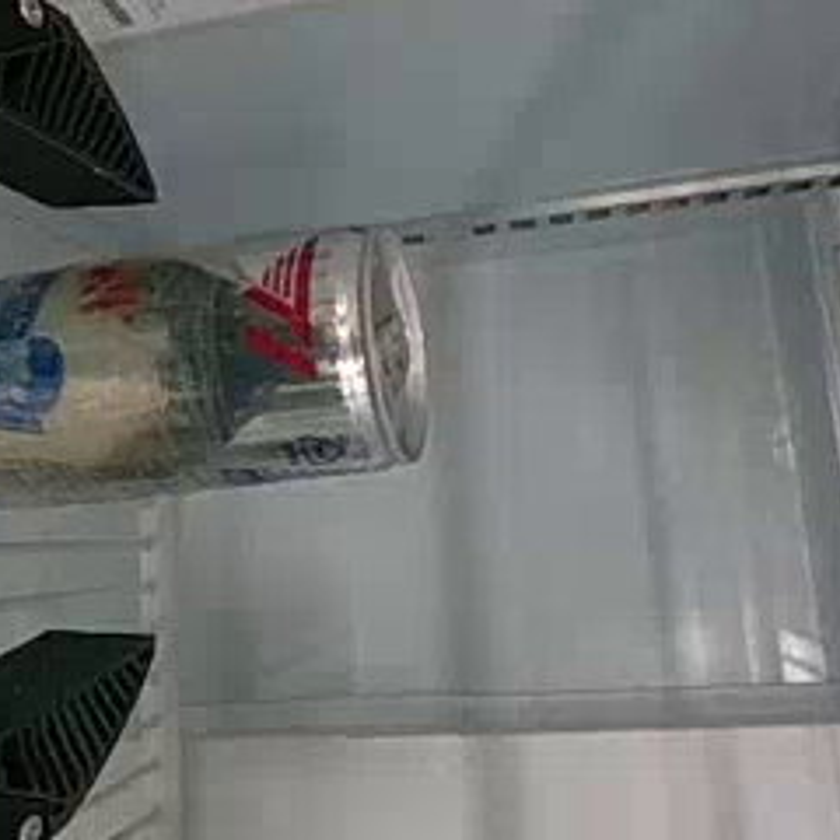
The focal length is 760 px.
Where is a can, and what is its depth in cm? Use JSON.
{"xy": [141, 376], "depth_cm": 14.7}
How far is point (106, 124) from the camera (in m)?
0.149
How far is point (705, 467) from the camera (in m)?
0.296
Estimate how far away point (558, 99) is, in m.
0.212
